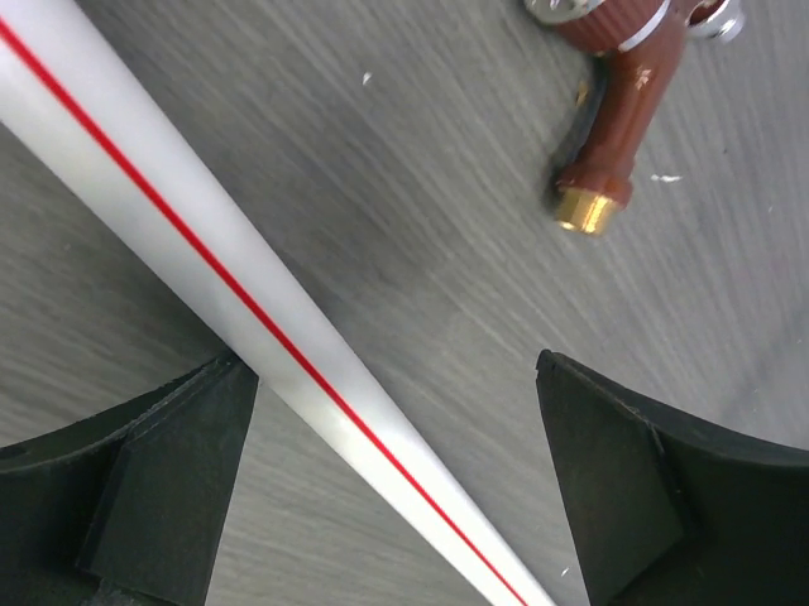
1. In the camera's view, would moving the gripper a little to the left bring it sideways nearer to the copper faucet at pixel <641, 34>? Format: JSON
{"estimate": "no"}
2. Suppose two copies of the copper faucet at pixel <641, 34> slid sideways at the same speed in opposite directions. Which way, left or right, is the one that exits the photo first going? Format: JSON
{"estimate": "right"}
